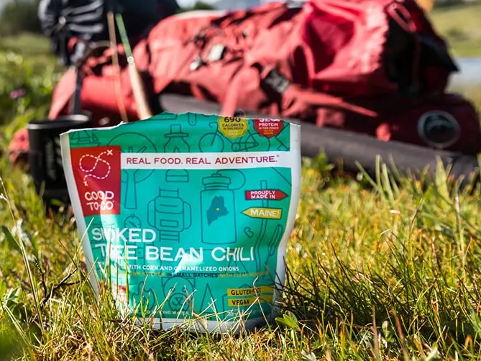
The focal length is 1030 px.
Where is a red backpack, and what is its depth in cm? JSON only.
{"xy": [298, 67], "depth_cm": 185.4}
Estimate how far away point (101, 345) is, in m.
1.148
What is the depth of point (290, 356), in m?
1.135
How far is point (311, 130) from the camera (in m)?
1.825
